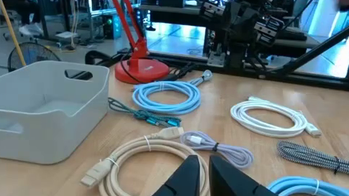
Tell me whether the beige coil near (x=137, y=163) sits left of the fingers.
yes

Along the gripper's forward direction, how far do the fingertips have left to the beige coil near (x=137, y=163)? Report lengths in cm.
18.9 cm

